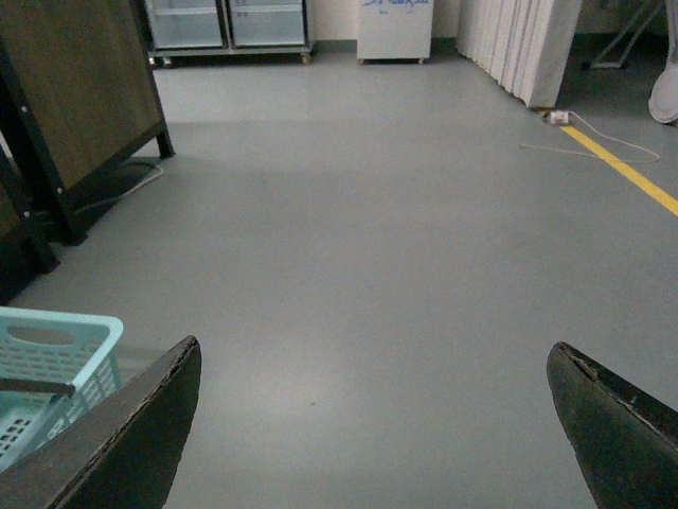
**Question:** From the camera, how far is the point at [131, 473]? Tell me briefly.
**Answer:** Its depth is about 7.2 cm.

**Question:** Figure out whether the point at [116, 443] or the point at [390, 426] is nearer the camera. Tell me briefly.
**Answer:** It's the point at [116, 443].

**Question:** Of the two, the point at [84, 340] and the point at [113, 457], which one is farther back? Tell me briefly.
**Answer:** I'd go with the point at [84, 340].

